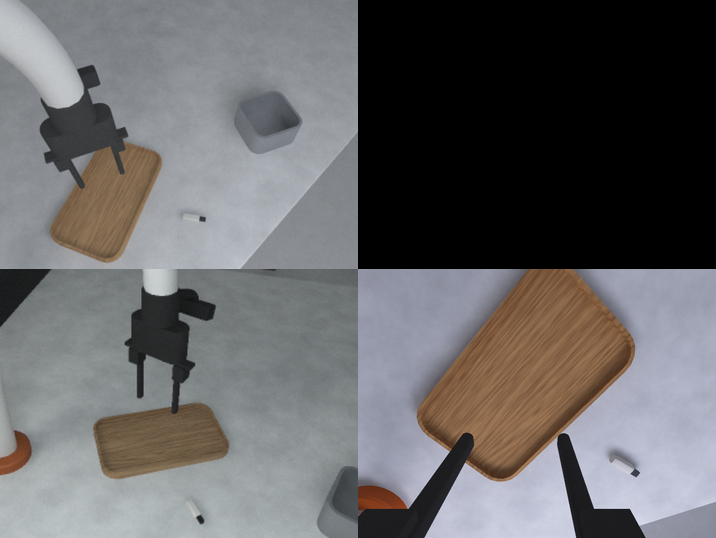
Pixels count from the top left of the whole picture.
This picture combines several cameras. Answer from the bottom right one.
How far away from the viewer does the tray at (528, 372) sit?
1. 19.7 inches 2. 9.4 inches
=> 2. 9.4 inches
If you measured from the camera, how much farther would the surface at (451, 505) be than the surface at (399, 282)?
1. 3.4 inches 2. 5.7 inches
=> 1. 3.4 inches
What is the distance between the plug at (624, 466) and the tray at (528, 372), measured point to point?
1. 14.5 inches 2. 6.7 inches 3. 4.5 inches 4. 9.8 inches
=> 2. 6.7 inches
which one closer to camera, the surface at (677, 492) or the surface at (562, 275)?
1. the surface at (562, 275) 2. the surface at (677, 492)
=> 1. the surface at (562, 275)
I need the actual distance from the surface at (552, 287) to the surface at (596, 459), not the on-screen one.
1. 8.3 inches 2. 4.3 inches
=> 1. 8.3 inches
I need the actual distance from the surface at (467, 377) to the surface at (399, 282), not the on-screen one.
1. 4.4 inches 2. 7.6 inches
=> 1. 4.4 inches
